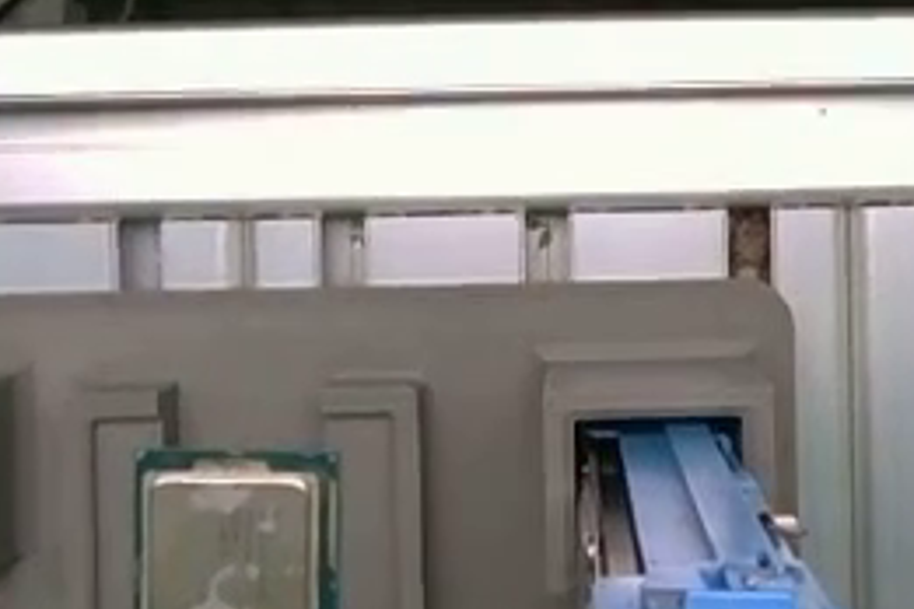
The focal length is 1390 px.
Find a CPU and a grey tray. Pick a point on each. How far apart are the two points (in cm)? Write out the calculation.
CPU: at (236, 551), depth ~ 25.0 cm
Grey tray: at (460, 351), depth ~ 26.4 cm
Gap in the image plane ~ 5.2 cm
Depth gap = 26.4 - 25.0 = 1.4 cm
Distance = sqrt(gap in the image plane**2 + depth gap**2) = sqrt(5.2**2 + 1.4**2) = 5.4 cm
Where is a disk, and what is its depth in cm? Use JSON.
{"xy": [698, 523], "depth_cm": 17.8}
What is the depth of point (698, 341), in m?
0.26
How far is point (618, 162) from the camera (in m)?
0.27
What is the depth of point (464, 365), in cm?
26.4
